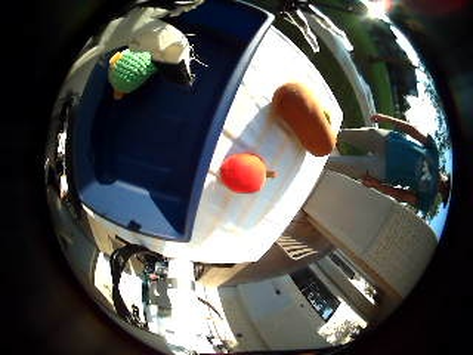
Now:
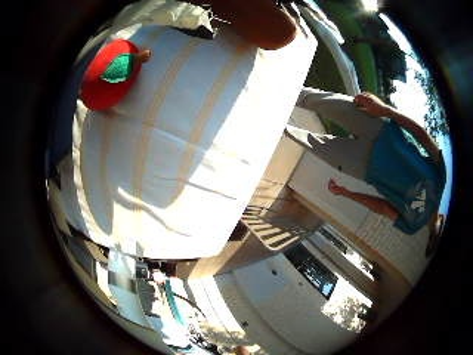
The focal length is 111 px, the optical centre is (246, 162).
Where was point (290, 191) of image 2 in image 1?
[304, 214]
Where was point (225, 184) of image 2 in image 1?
[279, 218]
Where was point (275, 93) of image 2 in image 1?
[311, 171]
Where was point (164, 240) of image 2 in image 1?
[234, 249]
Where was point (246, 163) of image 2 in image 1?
[290, 208]
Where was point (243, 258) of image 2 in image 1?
[251, 273]
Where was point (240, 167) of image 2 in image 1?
[287, 210]
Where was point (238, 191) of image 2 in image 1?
[283, 221]
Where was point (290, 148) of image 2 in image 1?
hidden
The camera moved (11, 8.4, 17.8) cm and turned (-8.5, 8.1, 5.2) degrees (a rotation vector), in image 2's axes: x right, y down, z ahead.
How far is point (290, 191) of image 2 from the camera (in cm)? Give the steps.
Same point in image 1: (304, 214)
Lens distortion: too large to triangulate
Estimated depth ≈ 176.2 cm
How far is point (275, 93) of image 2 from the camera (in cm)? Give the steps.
Same point in image 1: (311, 171)
Lens distortion: too large to triangulate
Estimated depth ≈ 17.8 cm
